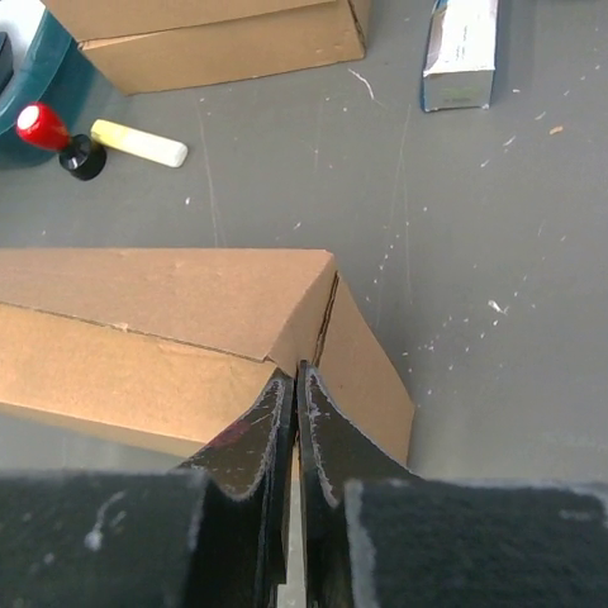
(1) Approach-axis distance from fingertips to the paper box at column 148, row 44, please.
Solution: 37.8 centimetres.
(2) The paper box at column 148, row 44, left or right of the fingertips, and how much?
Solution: 13.8 centimetres left.
